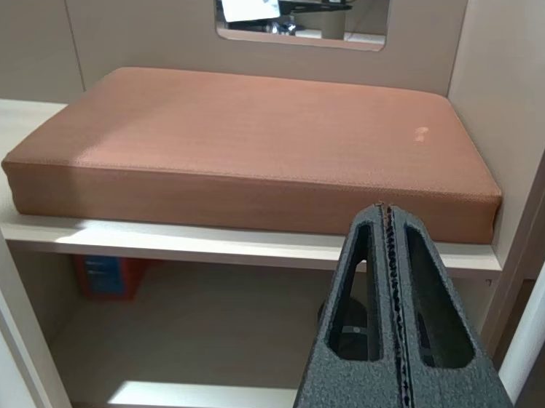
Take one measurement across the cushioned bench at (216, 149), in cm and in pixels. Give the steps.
Real span ≈ 65.6 cm
Edge pixels: (26, 137), (487, 168)
Span in the image = √((487 - 26)² + (168 - 137)²) = 462 px
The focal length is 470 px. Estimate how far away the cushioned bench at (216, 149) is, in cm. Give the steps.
Depth = focal length · real span / span in the image = 470 · 65.6 / 462 = 66.7 cm
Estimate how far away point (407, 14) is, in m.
0.891
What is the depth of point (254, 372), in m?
0.892
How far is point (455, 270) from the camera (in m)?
0.640
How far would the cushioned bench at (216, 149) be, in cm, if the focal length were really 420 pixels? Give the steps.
Depth = focal length · real span / span in the image = 420 · 65.6 / 462 = 59.6 cm
